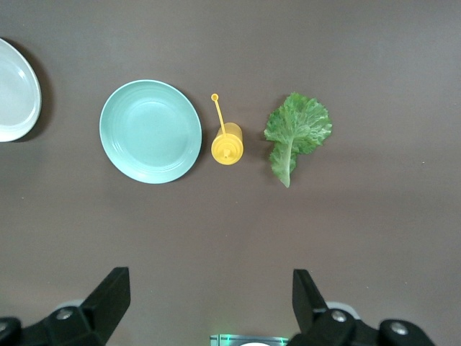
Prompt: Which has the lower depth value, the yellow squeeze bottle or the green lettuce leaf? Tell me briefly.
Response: The yellow squeeze bottle is closer to the camera.

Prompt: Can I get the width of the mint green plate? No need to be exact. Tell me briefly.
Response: I'd estimate 20 centimeters.

